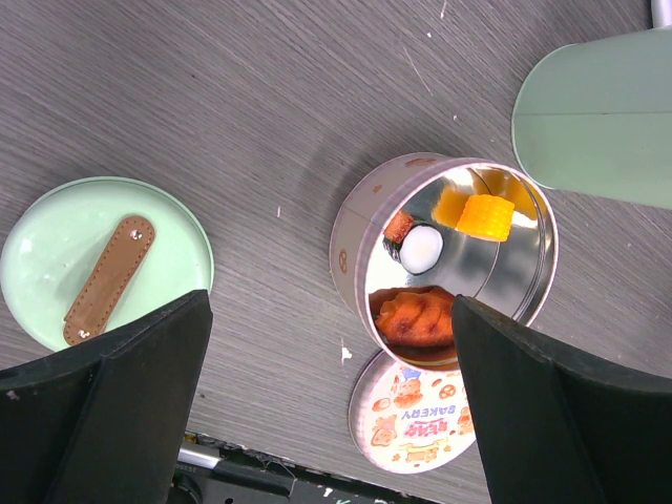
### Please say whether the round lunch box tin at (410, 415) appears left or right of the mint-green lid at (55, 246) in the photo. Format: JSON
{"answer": "right"}

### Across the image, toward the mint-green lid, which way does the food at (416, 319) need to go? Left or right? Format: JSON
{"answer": "left"}

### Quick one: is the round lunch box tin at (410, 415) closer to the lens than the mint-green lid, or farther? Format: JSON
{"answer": "farther"}

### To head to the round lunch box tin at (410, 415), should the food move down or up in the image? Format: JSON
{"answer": "down"}

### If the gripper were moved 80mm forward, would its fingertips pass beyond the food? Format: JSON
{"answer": true}

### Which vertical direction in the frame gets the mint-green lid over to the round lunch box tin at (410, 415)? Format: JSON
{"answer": "down"}

